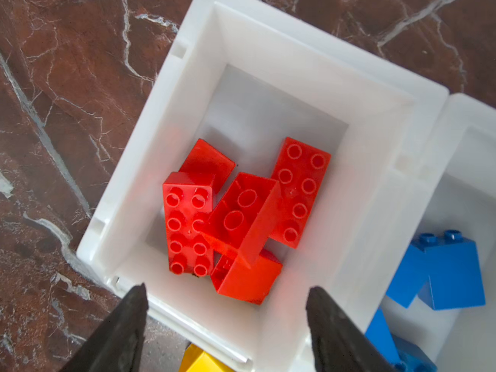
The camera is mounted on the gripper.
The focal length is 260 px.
What side-to-side motion aligns the claw with the small red lego at (299, 171) (millimetres)? Roughly is fine.
=> right: 53 millimeters
What side-to-side motion aligns the claw with the yellow lego at (199, 360) (millimetres)? Roughly is fine.
=> left: 15 millimeters
What side-to-side motion aligns the claw with the blue brick at (453, 289) (millimetres)? Roughly is fine.
=> right: 148 millimeters
Forward distance along the tool axis, fingertips to the yellow lego at (199, 360) (millimetres)? Roughly is fine.
=> 29 millimeters
